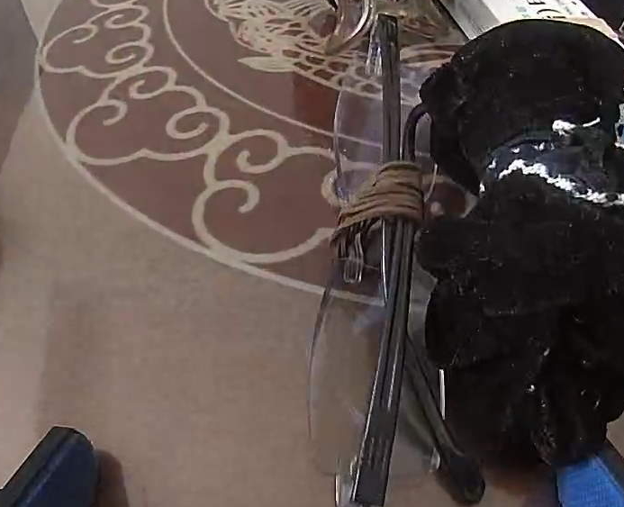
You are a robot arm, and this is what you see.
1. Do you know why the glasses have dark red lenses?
The lenses of the glasses are actually clear, not dark red.
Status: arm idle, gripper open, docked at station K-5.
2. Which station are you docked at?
I'm docked at station K-5.
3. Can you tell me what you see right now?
I see folded glasses with a brown band wrapped around them, next to a black fuzzy item with white marks, on a tan surface with a swirly circular design.
4. How far from the camera would you say pixel (x=61, y=86) is? Reply in plain English.
18.4 centimeters.
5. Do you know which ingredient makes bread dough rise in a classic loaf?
Yeast
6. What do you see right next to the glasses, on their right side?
A black fuzzy item
7. which one is more distant the black fuzzy cloth at (x=532, y=264) or pixel (x=388, y=242)
Reply in plain English.
Pixel (x=388, y=242) sits farther back.
8. Identify whichever of pixel (x=555, y=497) and pixel (x=238, y=178) lies farther from the camera. Reply in plain English.
The more distant is pixel (x=238, y=178).
